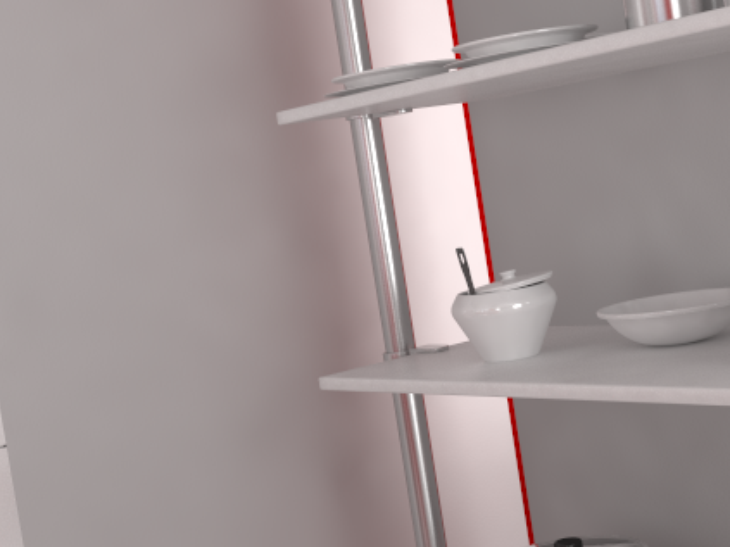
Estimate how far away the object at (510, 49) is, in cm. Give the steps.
Opposite edges: (456, 62), (582, 33)
Actual size ≈ 21.4 cm
Apparent size = sqrt((582 - 456)^2 + (62 - 33)^2) = 129 px
Focal length ≈ 1530 px
Depth = focal length * actual size / apparent size = 1530 * 21.4 / 129 = 253.8 cm
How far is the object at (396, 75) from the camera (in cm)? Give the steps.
Opposite edges: (336, 86), (458, 60)
Actual size ≈ 23.0 cm
Apparent size = sqrt((458 - 336)^2 + (86 - 60)^2) = 125 px
Depth = focal length * actual size / apparent size = 1530 * 23.0 / 125 = 281.5 cm
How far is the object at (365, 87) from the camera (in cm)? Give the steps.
Opposite edges: (326, 97), (436, 74)
Actual size ≈ 20.7 cm
Apparent size = sqrt((436 - 326)^2 + (97 - 74)^2) = 112 px
Depth = focal length * actual size / apparent size = 1530 * 20.7 / 112 = 282.8 cm
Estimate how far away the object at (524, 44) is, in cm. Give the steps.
Opposite edges: (454, 54), (597, 27)
Actual size ≈ 24.0 cm
Apparent size = sqrt((597 - 454)^2 + (54 - 27)^2) = 146 px
Depth = focal length * actual size / apparent size = 1530 * 24.0 / 146 = 251.5 cm
